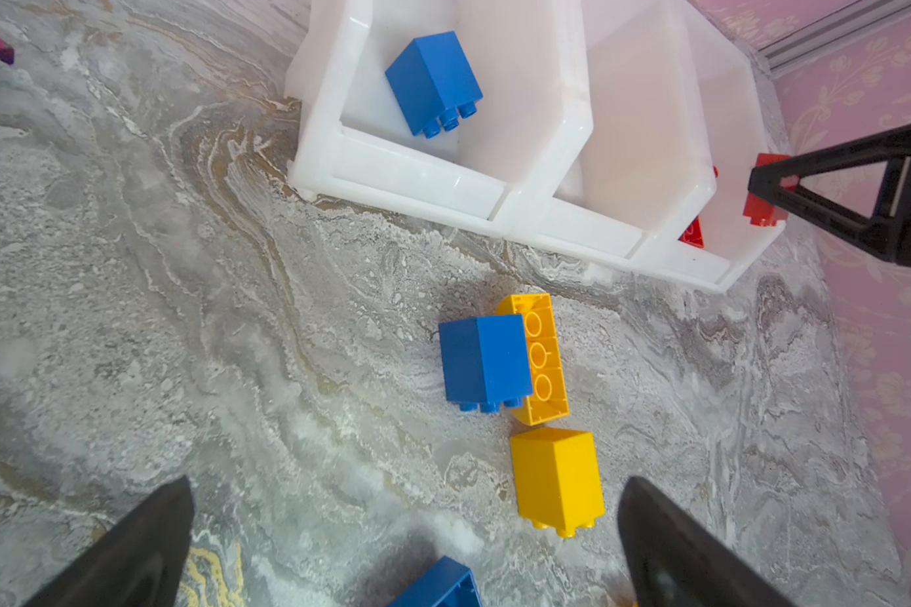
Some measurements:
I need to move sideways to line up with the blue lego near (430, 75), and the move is 1.3 centimetres to the right.
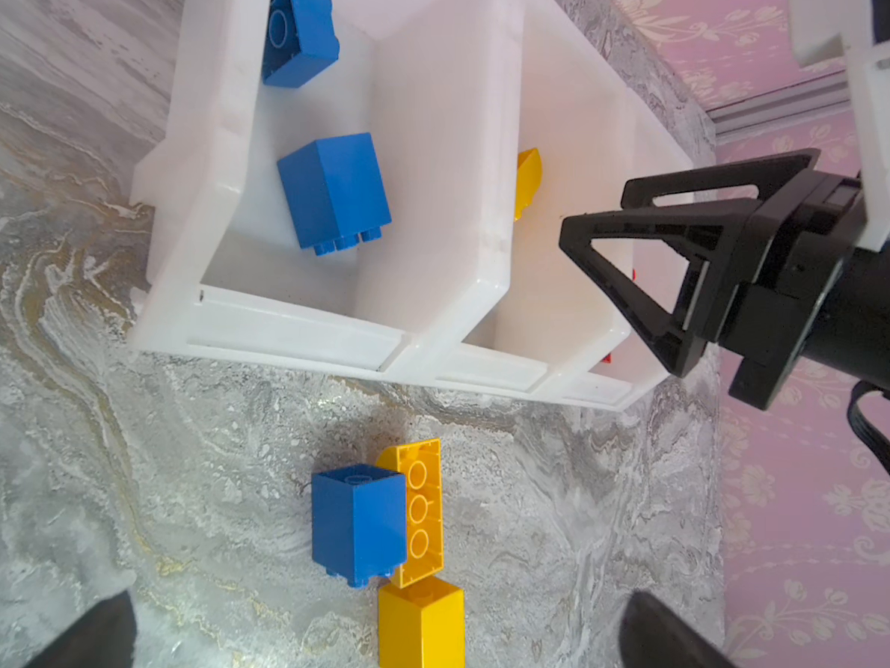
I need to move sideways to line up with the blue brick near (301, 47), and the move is 3.0 centimetres to the left.
